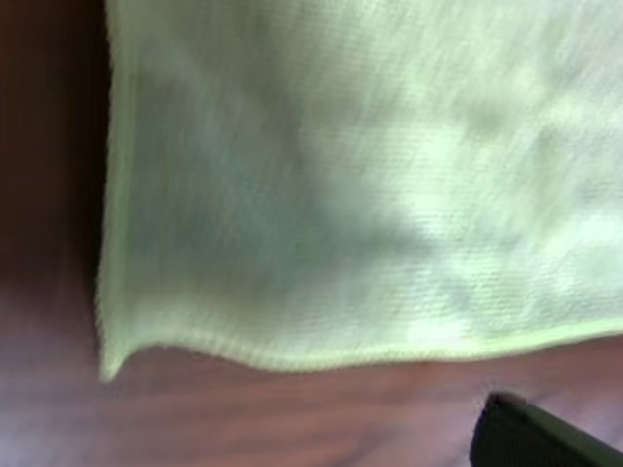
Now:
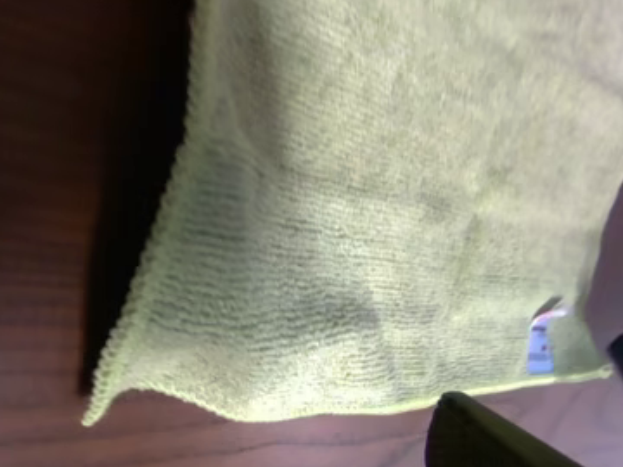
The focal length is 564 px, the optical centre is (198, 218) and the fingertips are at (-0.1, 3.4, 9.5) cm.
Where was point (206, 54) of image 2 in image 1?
out of view
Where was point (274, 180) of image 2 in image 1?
[254, 117]
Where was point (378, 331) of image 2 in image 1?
[439, 265]
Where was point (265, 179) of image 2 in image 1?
[240, 115]
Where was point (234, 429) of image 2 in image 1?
[289, 387]
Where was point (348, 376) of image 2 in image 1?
[407, 316]
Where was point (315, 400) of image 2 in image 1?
[367, 343]
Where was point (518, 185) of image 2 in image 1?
[598, 86]
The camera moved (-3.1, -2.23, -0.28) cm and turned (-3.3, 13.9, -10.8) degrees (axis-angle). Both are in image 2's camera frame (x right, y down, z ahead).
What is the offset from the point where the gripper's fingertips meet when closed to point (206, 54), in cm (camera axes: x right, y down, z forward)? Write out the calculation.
Same point in image 1: out of view, so can't triangulate
Depth ≈ 10.0 cm
Right of the camera = (x − centre x) × depth ÷ focal length = (206 − 198) × 10.0 ÷ 564 = 0.1 cm
Down from the camera = (y − centre y) × depth ÷ focal length = (54 − 218) × 10.0 ÷ 564 = -2.9 cm
Offset = (right, down, depth) − fingertips = (0.1, -2.9, 10.0) − (-0.1, 3.4, 9.5) = (0.2, -6.3, 0.5) cm
Between the fingers? no
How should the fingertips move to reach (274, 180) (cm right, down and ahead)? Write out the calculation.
Same point in image 1: (254, 117)
Lens distortion: small
Without the rotation = (254, 117) rotated by (3.3, -13.9, 10.8) degrees = (138, 82)
Shift in x = 138 − 274 = -136 px
Pixels from centre = 138 − 198 = -60 px
Depth = (focal length × move right − pixels from centre × move ahead) ÷ shift = (564 × (-3.1) − (-60) × (-0.28)) ÷ (-136) = (-1748.4 − 16.8) ÷ (-136) = -1765.2 ÷ (-136) = 13.0 cm
Right of the camera = (x − centre x) × depth ÷ focal length = (274 − 198) × 13.0 ÷ 564 = 1.8 cm
Down from the camera = (y − centre y) × depth ÷ focal length = (180 − 218) × 13.0 ÷ 564 = -0.9 cm
Offset = (right, down, depth) − fingertips = (1.8, -0.9, 13.0) − (-0.1, 3.4, 9.5) = (1.9, -4.3, 3.5) cm
Between the fingers? no
